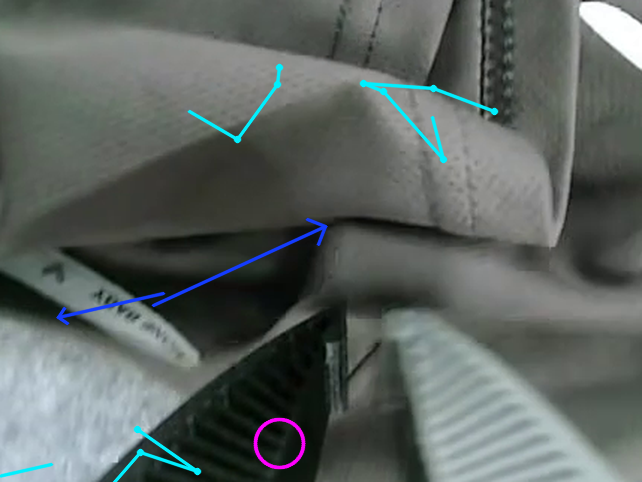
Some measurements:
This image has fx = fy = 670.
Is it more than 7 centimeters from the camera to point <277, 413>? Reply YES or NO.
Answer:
YES.
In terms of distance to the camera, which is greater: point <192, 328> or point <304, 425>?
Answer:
Point <192, 328>.
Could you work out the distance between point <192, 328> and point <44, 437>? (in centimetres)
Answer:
5.2 centimeters.
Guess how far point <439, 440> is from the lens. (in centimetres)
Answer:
9.2 centimeters.
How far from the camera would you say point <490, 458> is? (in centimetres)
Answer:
8.7 centimeters.
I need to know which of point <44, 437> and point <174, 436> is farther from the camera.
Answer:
Point <44, 437>.
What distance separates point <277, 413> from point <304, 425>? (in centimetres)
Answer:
0.6 centimeters.
